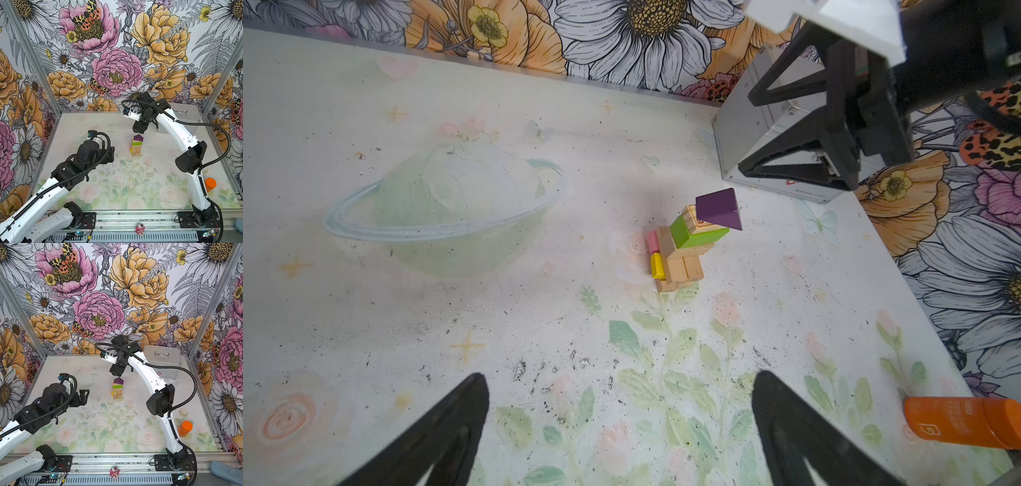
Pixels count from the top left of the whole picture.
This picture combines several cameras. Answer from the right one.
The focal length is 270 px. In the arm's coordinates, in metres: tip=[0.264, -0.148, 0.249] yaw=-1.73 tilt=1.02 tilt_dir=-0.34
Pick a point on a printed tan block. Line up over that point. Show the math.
Printed tan block: at (694, 223)
Where the gripper would land: (555, 402)
Offset right in the image ≈ 0.120 m
Offset up in the image ≈ 0.157 m
Image right, in the arm's axes = (cos(yaw), sin(yaw)) = (cos(-1.73), sin(-1.73)) = (-0.159, -0.987)
Image up, in the arm's axes = (-sin(yaw), cos(yaw)) = (0.987, -0.159)
Move = offset right × image right + offset up × image up = 0.120 × (-0.159, -0.987) + 0.157 × (0.987, -0.159) = (0.136, -0.143) m
Goal = tip + move = (0.264, -0.148) + (0.136, -0.143) = (0.400, -0.291) m
Distance to move = √(0.136² + (-0.143)²) = 0.197 m
Already lined up (within 0.02 m)? 0.197 ≥ 0.02, so no
